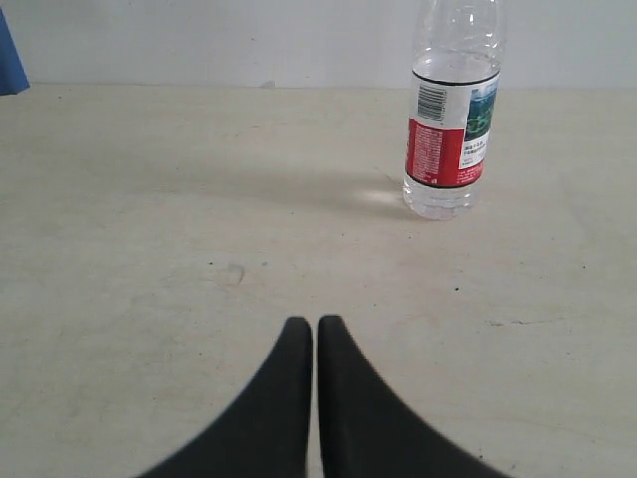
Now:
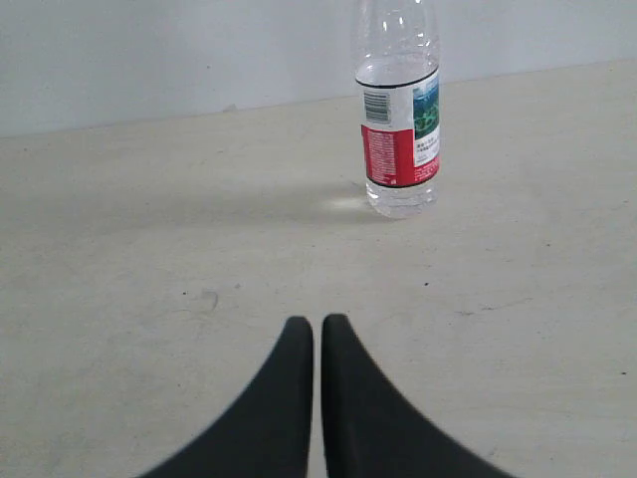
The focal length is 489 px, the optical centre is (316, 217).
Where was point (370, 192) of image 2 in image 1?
[407, 188]
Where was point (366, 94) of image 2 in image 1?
[422, 87]
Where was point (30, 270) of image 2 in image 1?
[58, 219]
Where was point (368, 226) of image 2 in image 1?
[401, 222]
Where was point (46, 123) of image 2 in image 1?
[83, 75]
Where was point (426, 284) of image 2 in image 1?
[456, 289]
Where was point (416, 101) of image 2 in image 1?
[473, 102]
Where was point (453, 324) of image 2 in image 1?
[481, 332]
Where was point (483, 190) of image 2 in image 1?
[521, 202]
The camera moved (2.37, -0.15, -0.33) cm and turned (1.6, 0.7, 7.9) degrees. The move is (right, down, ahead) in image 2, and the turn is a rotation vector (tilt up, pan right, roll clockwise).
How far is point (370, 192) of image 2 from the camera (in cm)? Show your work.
Same point in image 1: (407, 188)
Lens distortion: small
Corrected for the turn = (407, 188) rotated by (-1.6, -0.7, -7.9) degrees = (397, 190)
Shift in x = 397 - 370 = 27 px
Pixels from centre = 397 - 316 = 81 px
Depth = (focal length · move right - pixels from centre · move ahead) / shift = (489 · 2.37 - 81 · (-0.33)) / 27 = (1158.93 - (-26.73)) / 27 = 1185.66 / 27 = 43.9 cm
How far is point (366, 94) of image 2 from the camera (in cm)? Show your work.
Same point in image 1: (422, 87)
Lens distortion: small
Corrected for the turn = (422, 87) rotated by (-1.6, -0.7, -7.9) degrees = (397, 89)
Shift in x = 397 - 366 = 31 px
Pixels from centre = 397 - 316 = 81 px
Depth = (focal length · move right - pixels from centre · move ahead) / shift = (489 · 2.37 - 81 · (-0.33)) / 31 = (1158.93 - (-26.73)) / 31 = 1185.66 / 31 = 38.2 cm
